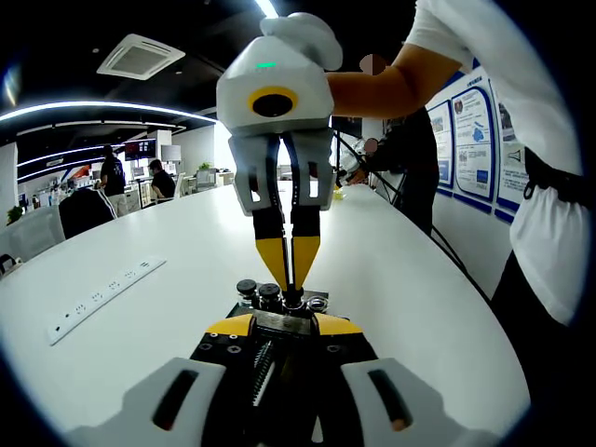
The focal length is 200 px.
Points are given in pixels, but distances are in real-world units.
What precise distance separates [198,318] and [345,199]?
83.3cm

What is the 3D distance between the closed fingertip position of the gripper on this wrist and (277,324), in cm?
4.1

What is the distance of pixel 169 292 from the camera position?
23.7 cm

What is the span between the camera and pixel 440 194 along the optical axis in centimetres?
200.0

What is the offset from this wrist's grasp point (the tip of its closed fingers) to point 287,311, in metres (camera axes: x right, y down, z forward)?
(-0.006, 0.016, 0.045)

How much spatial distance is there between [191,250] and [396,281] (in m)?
0.390

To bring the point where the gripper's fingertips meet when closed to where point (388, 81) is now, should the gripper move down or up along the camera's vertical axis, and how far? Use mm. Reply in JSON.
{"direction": "up", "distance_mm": 268}

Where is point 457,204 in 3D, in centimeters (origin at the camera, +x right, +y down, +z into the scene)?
(189.8, -24.6, 160.4)

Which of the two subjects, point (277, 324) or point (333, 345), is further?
point (277, 324)

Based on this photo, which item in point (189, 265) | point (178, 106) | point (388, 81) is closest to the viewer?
point (388, 81)

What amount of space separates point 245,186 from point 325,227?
0.396 meters

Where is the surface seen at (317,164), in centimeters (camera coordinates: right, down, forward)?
(2.0, -4.5, 13.8)

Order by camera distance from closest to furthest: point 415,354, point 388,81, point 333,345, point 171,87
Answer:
point 333,345
point 415,354
point 388,81
point 171,87

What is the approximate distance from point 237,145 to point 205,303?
0.197 m

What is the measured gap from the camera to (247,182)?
5.73 inches

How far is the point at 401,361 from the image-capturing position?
0.431 ft

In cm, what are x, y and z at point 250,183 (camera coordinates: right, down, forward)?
(-3.0, -3.2, 14.6)

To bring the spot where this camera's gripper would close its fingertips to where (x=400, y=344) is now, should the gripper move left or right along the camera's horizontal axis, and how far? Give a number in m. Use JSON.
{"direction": "right", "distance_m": 0.112}

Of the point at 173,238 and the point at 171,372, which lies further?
the point at 173,238

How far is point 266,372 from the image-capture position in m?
0.110

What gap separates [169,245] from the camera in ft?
1.304

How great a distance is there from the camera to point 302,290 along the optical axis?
16.3 cm

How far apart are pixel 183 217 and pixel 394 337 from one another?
68.9cm

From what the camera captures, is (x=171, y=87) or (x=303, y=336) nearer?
(x=303, y=336)

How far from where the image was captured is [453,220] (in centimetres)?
170.4

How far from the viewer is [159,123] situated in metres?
4.337

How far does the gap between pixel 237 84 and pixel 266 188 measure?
0.082 m
